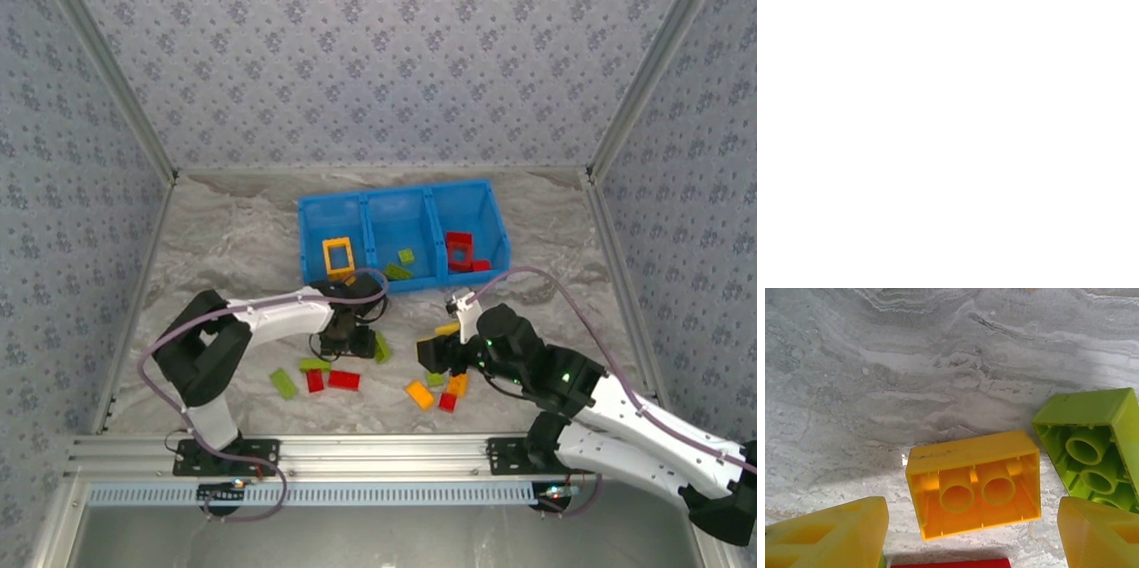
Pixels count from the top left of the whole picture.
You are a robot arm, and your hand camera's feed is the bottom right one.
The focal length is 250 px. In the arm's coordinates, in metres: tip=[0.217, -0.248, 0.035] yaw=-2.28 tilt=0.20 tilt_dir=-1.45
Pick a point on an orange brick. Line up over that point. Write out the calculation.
Orange brick: at (974, 483)
Spot straight below the gripper: (972, 507)
Gap right in the picture: about 0.001 m
Gap up in the picture: about 0.009 m
Picture right, in the arm's axes = (cos(yaw), sin(yaw)) = (cos(-2.28), sin(-2.28)) = (-0.651, -0.759)
Picture up, in the arm's axes = (-sin(yaw), cos(yaw)) = (0.759, -0.651)
Move = gap right * picture right + gap up * picture up = 0.001 * (-0.651, -0.759) + 0.009 * (0.759, -0.651) = (0.006, -0.007) m
Target = tip + move = (0.217, -0.248) + (0.006, -0.007) = (0.223, -0.255) m
Length of the move = sqrt(0.006^2 + (-0.007)^2) = 0.009 m
Lined up before the move (within 0.02 m)? 0.009 < 0.02, so yes
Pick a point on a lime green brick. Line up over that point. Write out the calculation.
Lime green brick: at (1098, 448)
Spot straight below the gripper: (972, 507)
Gap right in the picture: about 0.042 m
Gap up in the picture: about 0.026 m
Picture right, in the arm's axes = (cos(yaw), sin(yaw)) = (cos(-2.28), sin(-2.28)) = (-0.651, -0.759)
Picture up, in the arm's axes = (-sin(yaw), cos(yaw)) = (0.759, -0.651)
Move = gap right * picture right + gap up * picture up = 0.042 * (-0.651, -0.759) + 0.026 * (0.759, -0.651) = (-0.008, -0.049) m
Target = tip + move = (0.217, -0.248) + (-0.008, -0.049) = (0.209, -0.297) m
Length of the move = sqrt((-0.008)^2 + (-0.049)^2) = 0.050 m
Lined up before the move (within 0.02 m)? 0.050 >= 0.02, so no
